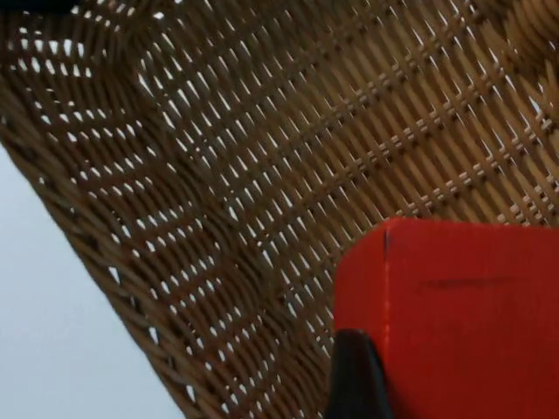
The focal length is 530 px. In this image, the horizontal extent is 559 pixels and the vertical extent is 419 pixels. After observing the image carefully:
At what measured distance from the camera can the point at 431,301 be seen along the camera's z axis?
103 millimetres

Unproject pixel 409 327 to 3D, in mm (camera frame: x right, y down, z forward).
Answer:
(25, 20, 102)

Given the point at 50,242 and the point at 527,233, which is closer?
the point at 527,233

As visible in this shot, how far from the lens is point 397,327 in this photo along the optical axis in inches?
4.00

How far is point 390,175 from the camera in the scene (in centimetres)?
26.8

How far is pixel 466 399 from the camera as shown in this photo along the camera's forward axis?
10.2 centimetres

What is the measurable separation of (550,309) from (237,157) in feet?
0.670

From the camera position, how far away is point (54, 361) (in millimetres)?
369

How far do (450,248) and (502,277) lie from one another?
0.011 m

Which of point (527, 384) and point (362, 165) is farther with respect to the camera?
point (362, 165)

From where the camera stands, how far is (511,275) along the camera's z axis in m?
0.106

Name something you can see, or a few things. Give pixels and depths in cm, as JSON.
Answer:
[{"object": "red cube", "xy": [463, 323], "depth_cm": 10.3}]

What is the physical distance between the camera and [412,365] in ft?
0.331

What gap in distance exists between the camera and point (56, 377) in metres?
0.369

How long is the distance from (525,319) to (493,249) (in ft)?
0.048

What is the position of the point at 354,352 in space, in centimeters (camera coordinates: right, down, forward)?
(1.5, 2.5, 10.4)

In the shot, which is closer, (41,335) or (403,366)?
(403,366)
